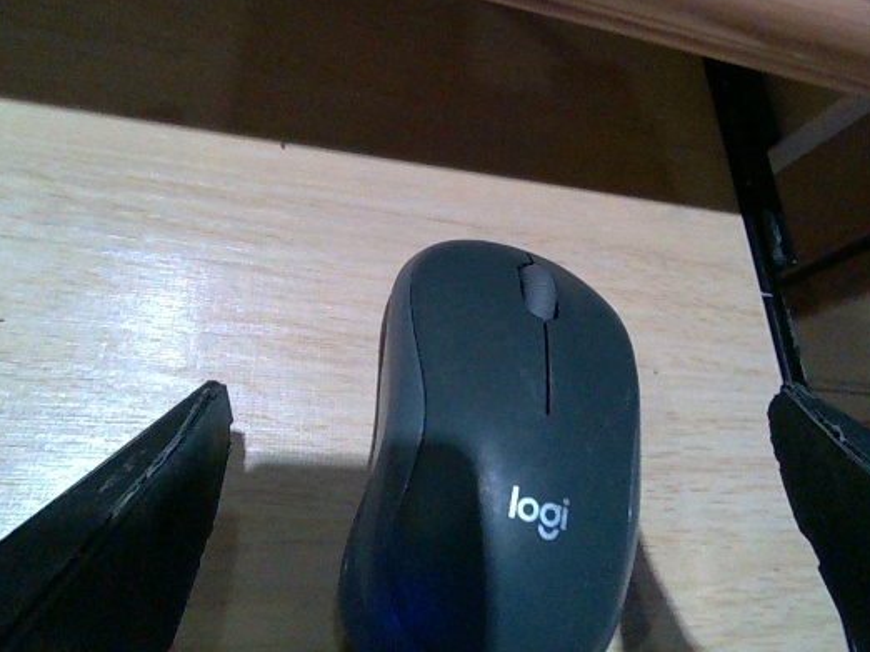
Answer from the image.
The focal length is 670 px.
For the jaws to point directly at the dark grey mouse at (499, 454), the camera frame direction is down.
